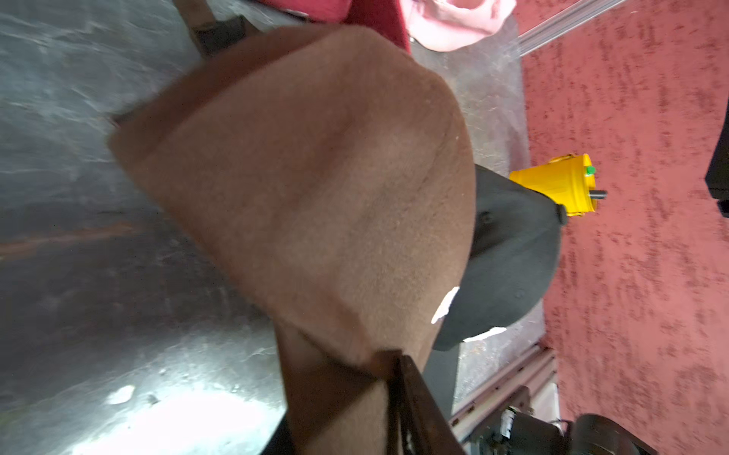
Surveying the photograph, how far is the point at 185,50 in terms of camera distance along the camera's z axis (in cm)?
14.7

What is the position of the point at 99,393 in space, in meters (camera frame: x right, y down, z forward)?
(-0.118, 0.070, 0.115)

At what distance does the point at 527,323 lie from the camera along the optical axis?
1.610 ft

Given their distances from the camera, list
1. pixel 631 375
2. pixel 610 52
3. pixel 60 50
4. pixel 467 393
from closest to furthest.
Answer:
pixel 60 50 < pixel 467 393 < pixel 631 375 < pixel 610 52

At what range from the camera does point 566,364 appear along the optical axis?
1.913ft

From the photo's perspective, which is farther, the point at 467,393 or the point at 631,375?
the point at 631,375

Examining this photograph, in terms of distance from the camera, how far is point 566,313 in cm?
58.9

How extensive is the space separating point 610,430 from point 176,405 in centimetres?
43.5

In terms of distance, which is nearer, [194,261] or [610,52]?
[194,261]

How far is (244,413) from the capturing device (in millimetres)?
153

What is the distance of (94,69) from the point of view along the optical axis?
0.123m

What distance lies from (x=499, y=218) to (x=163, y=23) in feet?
0.832

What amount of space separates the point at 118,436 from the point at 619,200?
788mm

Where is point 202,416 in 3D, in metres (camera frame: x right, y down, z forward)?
(-0.086, 0.097, 0.139)

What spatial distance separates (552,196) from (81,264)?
1.902ft

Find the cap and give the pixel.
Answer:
[316, 177]

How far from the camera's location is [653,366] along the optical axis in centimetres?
48.6

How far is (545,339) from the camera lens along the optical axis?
616 millimetres
